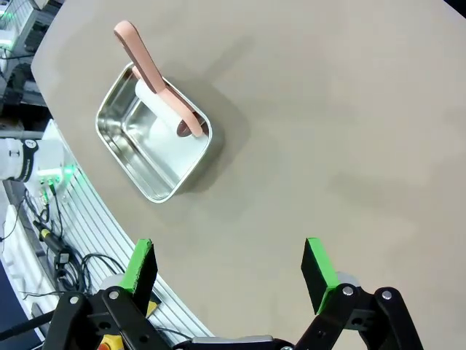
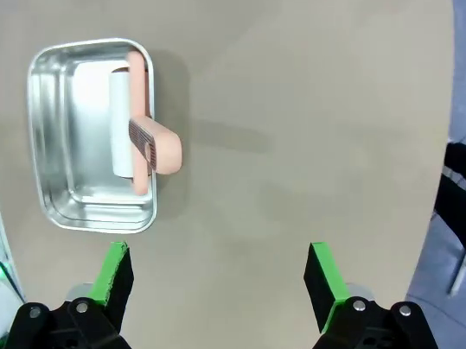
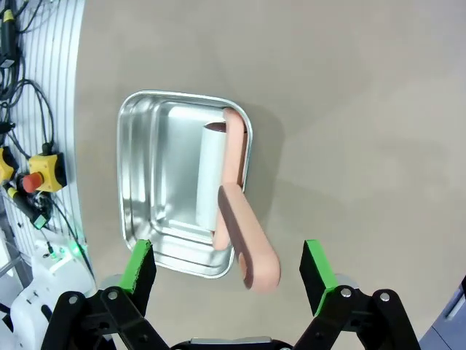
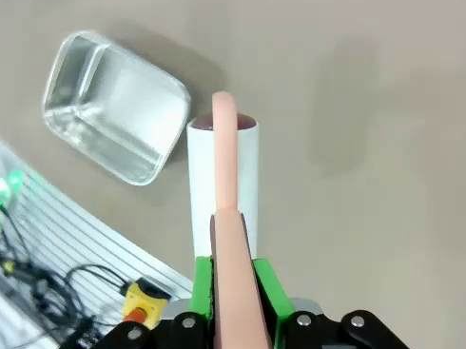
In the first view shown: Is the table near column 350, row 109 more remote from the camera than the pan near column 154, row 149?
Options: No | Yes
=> No
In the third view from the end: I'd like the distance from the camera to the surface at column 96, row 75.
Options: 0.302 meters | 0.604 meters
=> 0.302 meters
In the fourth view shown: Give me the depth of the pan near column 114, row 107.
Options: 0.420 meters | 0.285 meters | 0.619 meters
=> 0.420 meters
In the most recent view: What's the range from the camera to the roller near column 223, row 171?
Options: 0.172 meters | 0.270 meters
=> 0.172 meters
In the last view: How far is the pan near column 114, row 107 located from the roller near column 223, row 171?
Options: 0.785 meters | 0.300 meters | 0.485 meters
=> 0.300 meters
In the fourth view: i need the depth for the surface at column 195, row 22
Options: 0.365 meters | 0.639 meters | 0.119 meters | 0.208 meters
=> 0.365 meters
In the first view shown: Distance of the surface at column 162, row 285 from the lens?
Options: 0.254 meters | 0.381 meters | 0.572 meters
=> 0.572 meters
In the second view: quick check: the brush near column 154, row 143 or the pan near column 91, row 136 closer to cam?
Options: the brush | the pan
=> the brush
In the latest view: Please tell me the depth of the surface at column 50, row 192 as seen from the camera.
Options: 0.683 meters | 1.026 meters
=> 0.683 meters
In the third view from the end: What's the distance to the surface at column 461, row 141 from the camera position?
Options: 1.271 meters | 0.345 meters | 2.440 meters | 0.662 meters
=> 1.271 meters
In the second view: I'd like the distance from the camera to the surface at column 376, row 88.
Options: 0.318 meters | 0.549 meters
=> 0.318 meters
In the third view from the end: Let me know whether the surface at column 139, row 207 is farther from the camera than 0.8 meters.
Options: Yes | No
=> No
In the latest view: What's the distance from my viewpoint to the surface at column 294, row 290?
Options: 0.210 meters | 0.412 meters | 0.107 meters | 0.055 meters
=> 0.412 meters
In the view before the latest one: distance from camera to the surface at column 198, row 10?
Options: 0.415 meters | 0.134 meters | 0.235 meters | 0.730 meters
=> 0.235 meters
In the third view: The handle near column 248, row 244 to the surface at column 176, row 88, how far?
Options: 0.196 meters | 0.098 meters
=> 0.196 meters
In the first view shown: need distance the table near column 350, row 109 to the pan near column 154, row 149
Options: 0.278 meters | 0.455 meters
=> 0.278 meters
